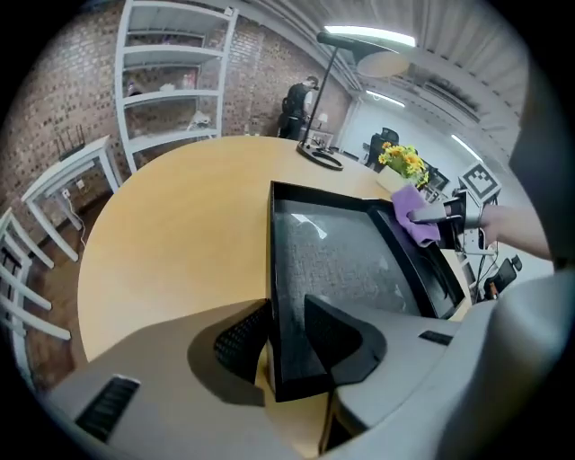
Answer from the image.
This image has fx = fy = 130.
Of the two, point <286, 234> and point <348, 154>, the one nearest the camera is point <286, 234>.
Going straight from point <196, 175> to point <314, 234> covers 25.4 centimetres.
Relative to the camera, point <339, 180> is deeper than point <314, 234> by 20.9 centimetres.
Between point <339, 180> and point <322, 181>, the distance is 7.4 centimetres.
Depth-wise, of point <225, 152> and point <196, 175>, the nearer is point <196, 175>.
